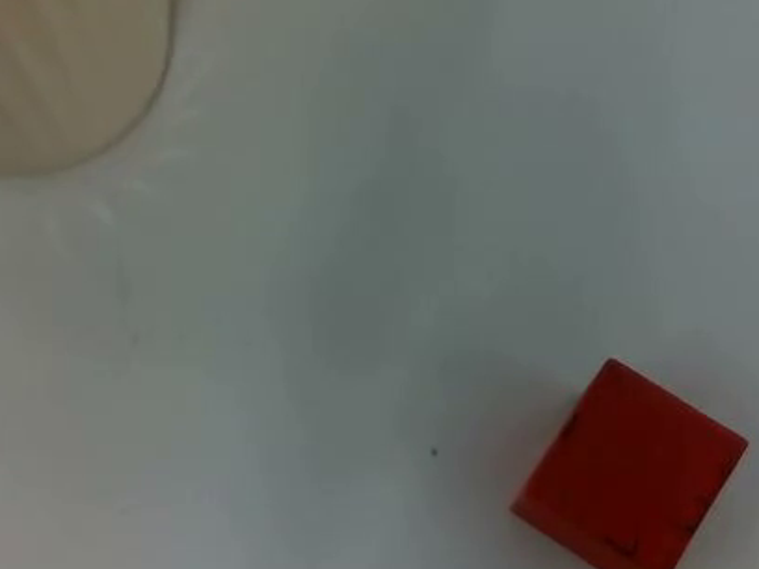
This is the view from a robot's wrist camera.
Test: the red block width greater than 0.1 m?
Answer:
No
Range to the red block? Measure in m.
Answer:
Close to 0.335 m.
